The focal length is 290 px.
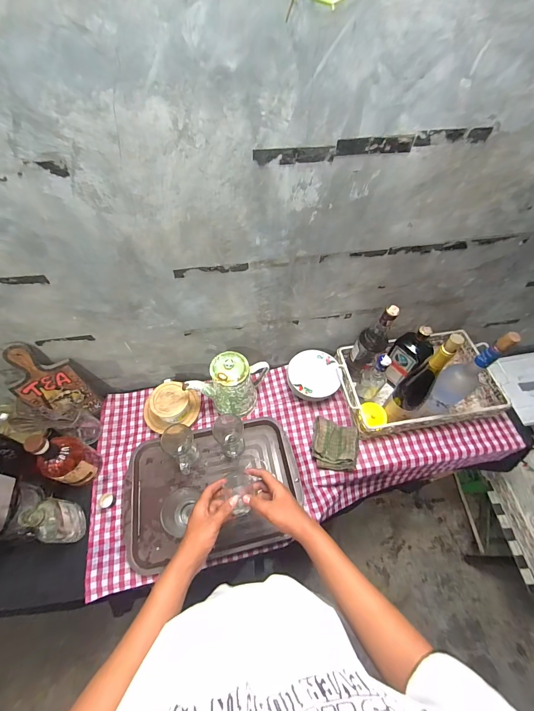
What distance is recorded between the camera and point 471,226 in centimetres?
61.2

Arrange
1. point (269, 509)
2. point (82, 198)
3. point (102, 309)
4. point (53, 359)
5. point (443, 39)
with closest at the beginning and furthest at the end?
point (443, 39) < point (82, 198) < point (269, 509) < point (102, 309) < point (53, 359)

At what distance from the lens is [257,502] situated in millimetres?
524

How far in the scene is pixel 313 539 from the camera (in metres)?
0.477

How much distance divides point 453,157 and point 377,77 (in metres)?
0.197

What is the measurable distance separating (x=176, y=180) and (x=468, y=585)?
185.0cm

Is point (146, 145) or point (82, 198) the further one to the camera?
point (82, 198)

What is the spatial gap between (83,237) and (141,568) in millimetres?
699

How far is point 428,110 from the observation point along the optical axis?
0.421 metres

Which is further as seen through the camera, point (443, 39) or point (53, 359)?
point (53, 359)

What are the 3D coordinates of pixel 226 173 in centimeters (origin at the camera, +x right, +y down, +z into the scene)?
(-6.1, -27.3, 44.1)

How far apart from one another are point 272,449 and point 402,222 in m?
0.628

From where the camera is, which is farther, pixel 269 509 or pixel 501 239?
pixel 501 239

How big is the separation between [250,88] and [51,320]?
584 millimetres

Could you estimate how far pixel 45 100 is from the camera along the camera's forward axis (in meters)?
0.342

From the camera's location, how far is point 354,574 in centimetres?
43.9

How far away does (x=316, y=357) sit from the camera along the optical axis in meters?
0.871

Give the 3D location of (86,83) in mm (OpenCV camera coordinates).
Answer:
(-207, -313, 337)

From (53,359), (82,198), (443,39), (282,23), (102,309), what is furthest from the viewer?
(53,359)

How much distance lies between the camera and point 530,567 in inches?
38.06

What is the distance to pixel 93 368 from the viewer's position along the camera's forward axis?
0.813 metres

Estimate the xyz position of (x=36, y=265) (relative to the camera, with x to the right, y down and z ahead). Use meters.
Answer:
(-0.405, -0.158, 0.517)

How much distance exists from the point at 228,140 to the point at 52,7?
20.1 centimetres
